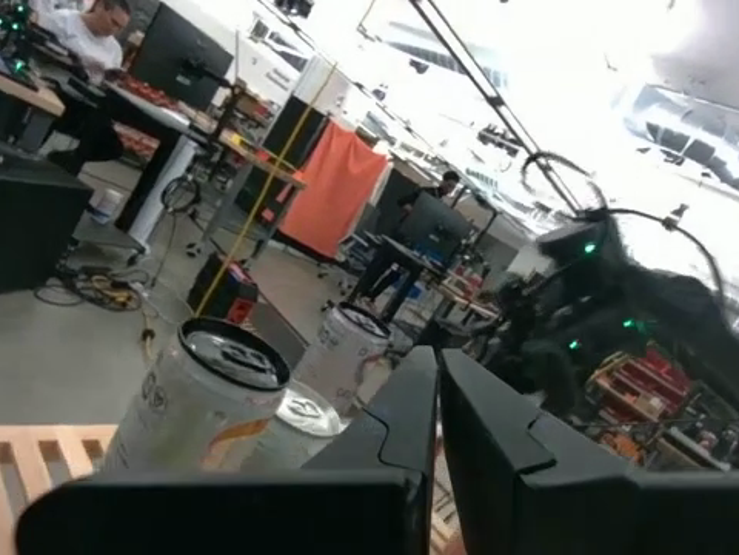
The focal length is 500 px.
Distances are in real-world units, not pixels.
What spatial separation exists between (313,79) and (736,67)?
12.365 ft

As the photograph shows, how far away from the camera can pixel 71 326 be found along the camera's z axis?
2363 mm

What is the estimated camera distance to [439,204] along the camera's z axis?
14.737 ft

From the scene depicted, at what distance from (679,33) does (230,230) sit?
381.3 cm

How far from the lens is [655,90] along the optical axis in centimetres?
360.8

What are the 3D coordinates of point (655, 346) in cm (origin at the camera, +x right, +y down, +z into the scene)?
(28.3, 6.8, 47.8)

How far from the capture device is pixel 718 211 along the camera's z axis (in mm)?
4259

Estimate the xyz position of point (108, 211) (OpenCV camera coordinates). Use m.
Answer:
(-1.705, -0.428, 3.333)

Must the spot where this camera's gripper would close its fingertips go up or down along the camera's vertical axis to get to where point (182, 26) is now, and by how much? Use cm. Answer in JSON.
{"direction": "up", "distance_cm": 140.3}

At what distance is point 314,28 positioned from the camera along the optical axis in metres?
5.179

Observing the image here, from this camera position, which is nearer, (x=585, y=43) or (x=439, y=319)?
(x=585, y=43)

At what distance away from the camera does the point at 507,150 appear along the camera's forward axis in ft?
17.073

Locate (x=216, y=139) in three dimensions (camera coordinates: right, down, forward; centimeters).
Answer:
(-100.2, -90.5, 332.4)

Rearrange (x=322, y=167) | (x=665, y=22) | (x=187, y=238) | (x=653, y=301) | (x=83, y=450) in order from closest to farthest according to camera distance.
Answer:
(x=83, y=450), (x=653, y=301), (x=665, y=22), (x=187, y=238), (x=322, y=167)

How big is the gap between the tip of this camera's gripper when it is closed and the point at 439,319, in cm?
469.1

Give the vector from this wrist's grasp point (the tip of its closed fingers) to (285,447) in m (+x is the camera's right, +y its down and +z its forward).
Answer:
(-0.059, 0.069, 0.152)

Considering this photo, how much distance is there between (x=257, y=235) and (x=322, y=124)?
1574 millimetres

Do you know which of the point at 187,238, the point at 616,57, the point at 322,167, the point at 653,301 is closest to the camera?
the point at 653,301

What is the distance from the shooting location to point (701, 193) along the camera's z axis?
4251 millimetres

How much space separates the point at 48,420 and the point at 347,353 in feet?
5.930

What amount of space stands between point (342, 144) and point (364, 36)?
1.177m

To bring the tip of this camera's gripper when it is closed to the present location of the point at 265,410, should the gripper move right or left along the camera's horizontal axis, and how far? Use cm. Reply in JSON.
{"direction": "left", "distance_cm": 5.9}

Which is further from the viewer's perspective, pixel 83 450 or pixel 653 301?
pixel 653 301

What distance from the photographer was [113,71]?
2882mm

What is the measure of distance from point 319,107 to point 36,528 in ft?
18.949

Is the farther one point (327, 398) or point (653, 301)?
point (653, 301)

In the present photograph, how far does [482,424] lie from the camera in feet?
0.231
